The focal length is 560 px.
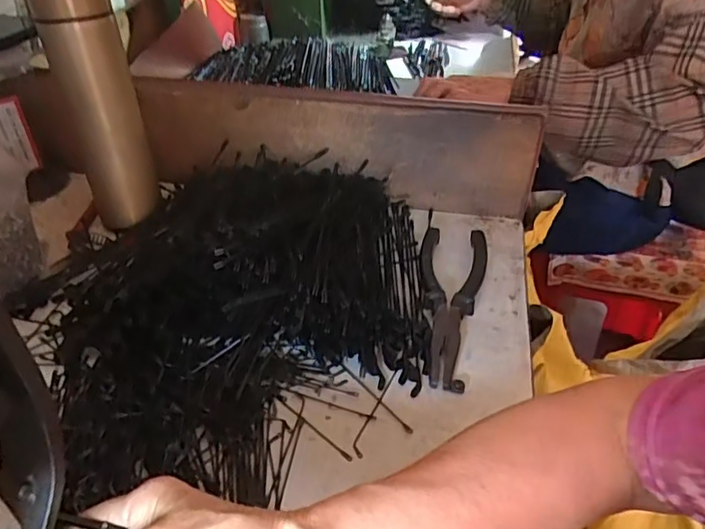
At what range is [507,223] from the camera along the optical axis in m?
0.567

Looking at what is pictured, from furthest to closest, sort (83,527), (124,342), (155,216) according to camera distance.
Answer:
(155,216) → (124,342) → (83,527)

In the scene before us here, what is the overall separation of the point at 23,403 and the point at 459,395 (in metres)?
0.279

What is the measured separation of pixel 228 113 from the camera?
570 millimetres

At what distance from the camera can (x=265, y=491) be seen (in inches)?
13.73

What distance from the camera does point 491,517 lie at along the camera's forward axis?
0.265 m

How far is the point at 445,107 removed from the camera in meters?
0.523

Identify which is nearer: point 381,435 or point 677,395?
point 677,395

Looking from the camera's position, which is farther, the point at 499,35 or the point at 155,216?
the point at 499,35

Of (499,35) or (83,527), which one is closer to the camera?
(83,527)

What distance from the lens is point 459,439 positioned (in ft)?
0.962

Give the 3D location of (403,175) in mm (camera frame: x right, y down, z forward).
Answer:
(52, -91, 571)

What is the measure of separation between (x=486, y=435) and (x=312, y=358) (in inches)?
6.50

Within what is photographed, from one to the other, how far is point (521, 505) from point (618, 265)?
2.510 ft

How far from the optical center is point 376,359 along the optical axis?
422 millimetres

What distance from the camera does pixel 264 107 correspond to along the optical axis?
55.7 centimetres

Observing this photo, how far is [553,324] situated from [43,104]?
1.815ft

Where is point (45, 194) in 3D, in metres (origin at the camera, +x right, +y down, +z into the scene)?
(-0.331, -0.075, 0.605)

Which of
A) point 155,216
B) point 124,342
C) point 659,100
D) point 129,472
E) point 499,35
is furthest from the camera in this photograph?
point 499,35

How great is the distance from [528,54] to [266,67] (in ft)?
1.743

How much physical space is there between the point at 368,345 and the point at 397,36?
0.738m

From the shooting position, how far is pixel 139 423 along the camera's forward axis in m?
0.368

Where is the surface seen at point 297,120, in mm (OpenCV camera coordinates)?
(-55, -144, 562)
